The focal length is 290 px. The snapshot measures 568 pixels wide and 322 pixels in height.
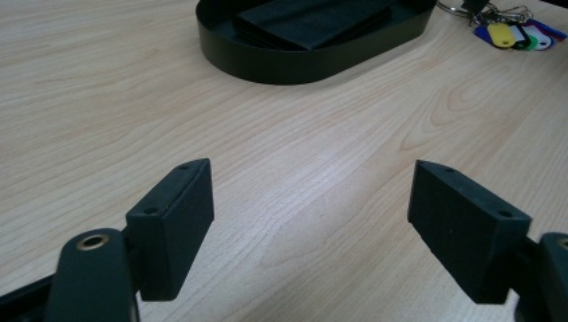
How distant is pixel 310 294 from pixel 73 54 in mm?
283

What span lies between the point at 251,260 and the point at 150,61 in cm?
20.8

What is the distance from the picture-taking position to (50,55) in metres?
0.254

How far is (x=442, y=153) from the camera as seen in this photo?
207mm

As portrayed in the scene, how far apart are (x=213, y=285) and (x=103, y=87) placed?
18.5 cm

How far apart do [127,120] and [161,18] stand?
0.173 meters

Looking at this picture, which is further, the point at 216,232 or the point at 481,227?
the point at 216,232

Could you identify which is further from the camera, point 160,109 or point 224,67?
point 224,67

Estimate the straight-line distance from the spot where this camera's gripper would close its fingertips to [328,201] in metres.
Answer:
0.063

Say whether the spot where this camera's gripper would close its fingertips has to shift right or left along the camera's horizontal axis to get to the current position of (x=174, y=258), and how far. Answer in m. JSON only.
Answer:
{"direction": "left", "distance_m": 0.036}

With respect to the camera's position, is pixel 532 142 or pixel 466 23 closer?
pixel 532 142

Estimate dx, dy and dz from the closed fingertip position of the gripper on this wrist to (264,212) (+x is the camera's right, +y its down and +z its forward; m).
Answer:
(-0.021, 0.021, 0.051)

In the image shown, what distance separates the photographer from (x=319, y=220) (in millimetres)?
163

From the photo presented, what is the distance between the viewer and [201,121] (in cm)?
21.2

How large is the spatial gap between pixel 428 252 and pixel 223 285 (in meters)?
0.108

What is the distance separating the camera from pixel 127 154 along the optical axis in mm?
185

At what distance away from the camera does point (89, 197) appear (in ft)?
0.530

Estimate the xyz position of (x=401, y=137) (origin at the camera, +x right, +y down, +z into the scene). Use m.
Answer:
(0.087, -0.018, 0.215)

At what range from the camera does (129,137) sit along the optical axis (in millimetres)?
195

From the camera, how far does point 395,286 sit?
0.142 metres

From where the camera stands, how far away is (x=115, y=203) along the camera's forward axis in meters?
0.161

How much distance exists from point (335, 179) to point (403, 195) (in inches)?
1.69

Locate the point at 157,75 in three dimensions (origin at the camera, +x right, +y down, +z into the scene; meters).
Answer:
(-0.108, -0.073, 0.246)

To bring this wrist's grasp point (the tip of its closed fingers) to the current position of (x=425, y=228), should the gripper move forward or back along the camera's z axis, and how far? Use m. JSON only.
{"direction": "back", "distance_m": 0.024}

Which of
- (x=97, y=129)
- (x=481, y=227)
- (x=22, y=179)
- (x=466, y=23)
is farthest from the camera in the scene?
(x=466, y=23)

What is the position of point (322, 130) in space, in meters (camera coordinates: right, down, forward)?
(0.028, -0.022, 0.214)

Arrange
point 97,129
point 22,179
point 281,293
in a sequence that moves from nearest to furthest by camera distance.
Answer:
point 281,293
point 22,179
point 97,129
